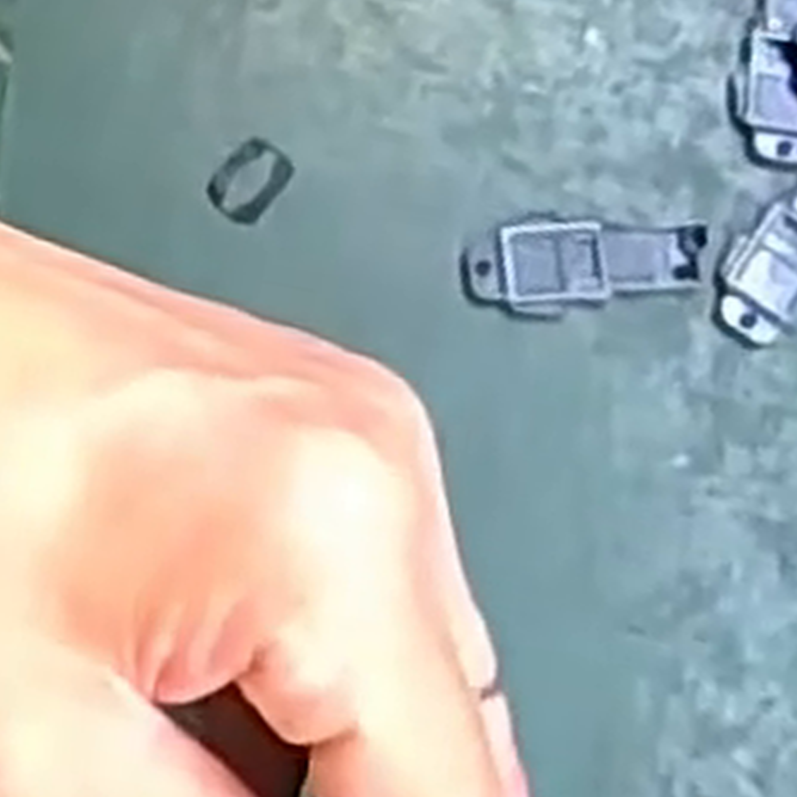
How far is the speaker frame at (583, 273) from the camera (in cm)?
31.7
